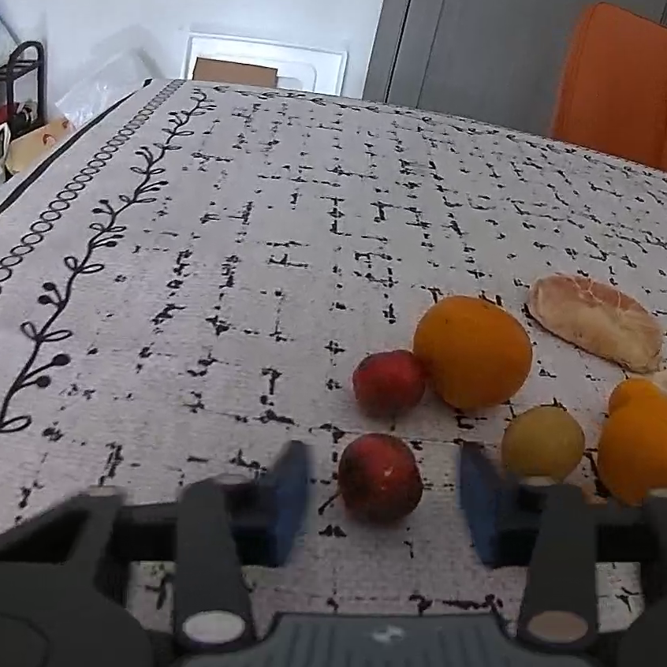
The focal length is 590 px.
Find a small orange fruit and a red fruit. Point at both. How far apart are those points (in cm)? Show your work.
Small orange fruit: pixel (473, 350), depth ≈ 19.0 cm
Red fruit: pixel (377, 478), depth ≈ 15.2 cm
Gap across the image ≈ 4.4 cm
Depth gap = 19.0 − 15.2 = 3.8 cm
Total distance = √(gap across the image² + depth gap²) = √(4.4² + 3.8²) = 5.8 cm
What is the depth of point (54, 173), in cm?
28.0
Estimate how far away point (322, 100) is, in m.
0.469
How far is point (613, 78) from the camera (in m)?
0.703
